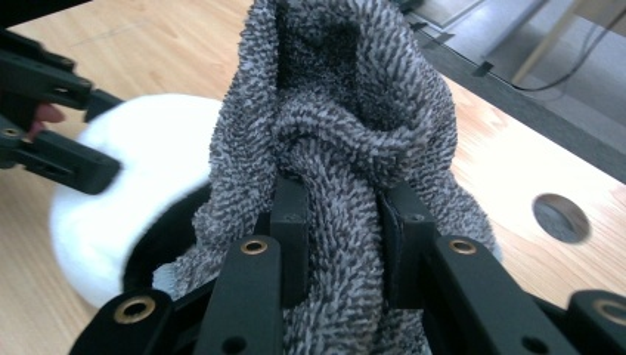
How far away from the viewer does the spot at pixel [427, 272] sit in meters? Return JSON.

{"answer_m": 0.071}

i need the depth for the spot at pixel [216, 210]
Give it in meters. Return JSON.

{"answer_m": 0.092}

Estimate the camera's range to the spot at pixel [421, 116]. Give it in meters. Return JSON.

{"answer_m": 0.080}

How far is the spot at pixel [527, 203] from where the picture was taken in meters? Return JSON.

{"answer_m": 0.287}

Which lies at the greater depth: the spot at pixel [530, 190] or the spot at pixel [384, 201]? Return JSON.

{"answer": "spot at pixel [530, 190]"}

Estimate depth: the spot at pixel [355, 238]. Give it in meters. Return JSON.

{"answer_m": 0.079}

